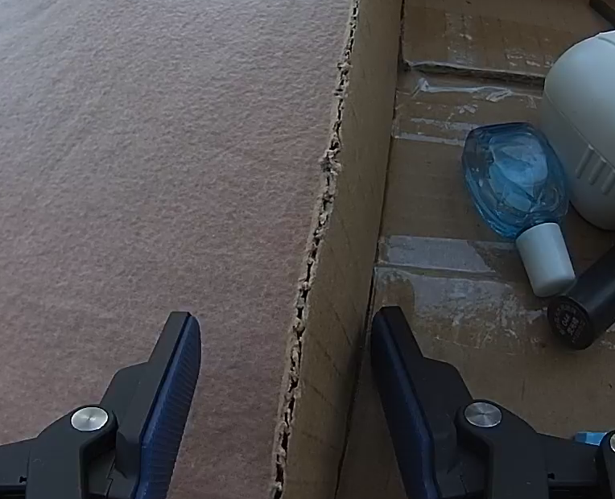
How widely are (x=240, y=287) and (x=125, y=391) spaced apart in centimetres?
5.8

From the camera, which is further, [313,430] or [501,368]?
[501,368]

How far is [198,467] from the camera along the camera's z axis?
0.121m

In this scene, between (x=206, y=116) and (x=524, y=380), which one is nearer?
(x=524, y=380)

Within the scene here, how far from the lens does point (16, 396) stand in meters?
0.131

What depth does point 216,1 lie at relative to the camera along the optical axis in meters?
0.208

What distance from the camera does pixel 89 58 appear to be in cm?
19.7

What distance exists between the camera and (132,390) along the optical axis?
0.091m

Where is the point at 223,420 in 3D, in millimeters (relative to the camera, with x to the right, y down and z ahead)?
(-22, 47, 127)

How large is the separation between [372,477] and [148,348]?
0.072 metres

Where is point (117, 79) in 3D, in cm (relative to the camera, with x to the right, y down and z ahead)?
(-8.0, -7.1, 18.9)

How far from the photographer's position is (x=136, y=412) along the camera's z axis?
8.4 cm

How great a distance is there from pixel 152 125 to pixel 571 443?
0.167 metres

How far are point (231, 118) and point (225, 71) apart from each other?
0.027 metres

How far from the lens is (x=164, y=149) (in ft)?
0.555

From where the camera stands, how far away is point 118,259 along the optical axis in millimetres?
151

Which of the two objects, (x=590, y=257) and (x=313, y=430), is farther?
(x=590, y=257)
